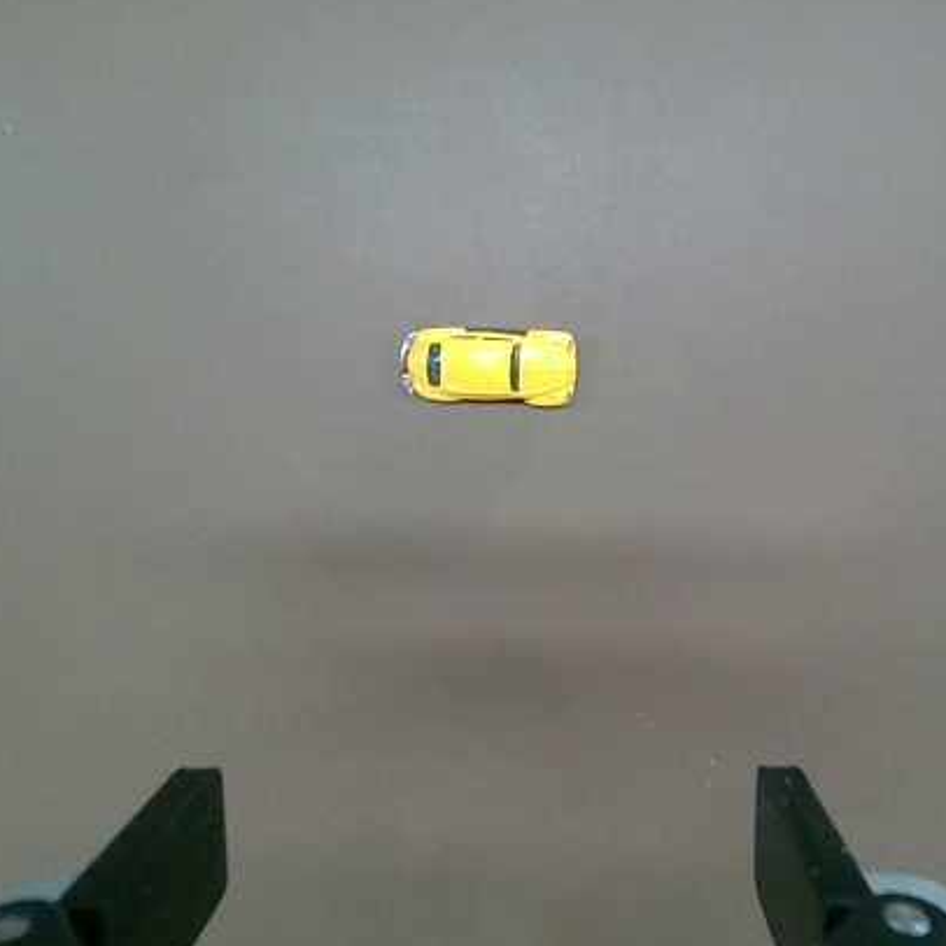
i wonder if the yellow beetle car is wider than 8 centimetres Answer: no
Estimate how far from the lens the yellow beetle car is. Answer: The camera depth at the yellow beetle car is 54.8 centimetres.
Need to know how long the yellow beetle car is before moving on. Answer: The physical length of the yellow beetle car comes to roughly 10.8 centimetres.
